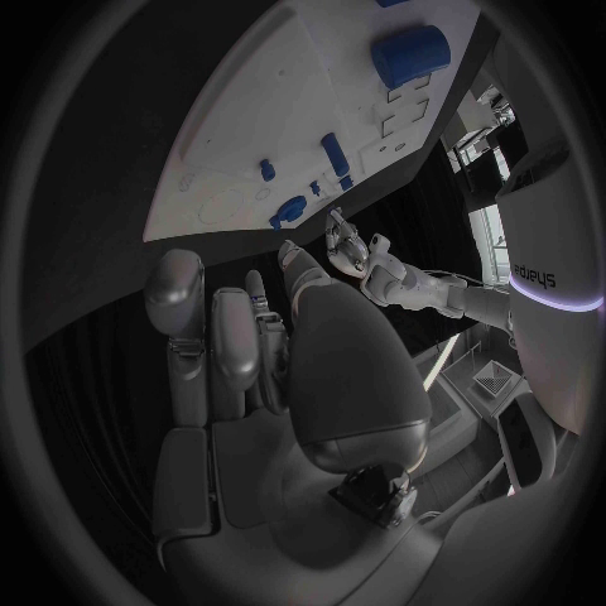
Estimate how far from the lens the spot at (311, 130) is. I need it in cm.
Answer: 12.7 cm
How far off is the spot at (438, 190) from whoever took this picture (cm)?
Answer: 106.0 cm
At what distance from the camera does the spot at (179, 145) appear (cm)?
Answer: 8.5 cm
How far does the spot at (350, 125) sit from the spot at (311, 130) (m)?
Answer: 0.071 m
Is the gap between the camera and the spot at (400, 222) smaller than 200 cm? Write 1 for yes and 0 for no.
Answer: 1
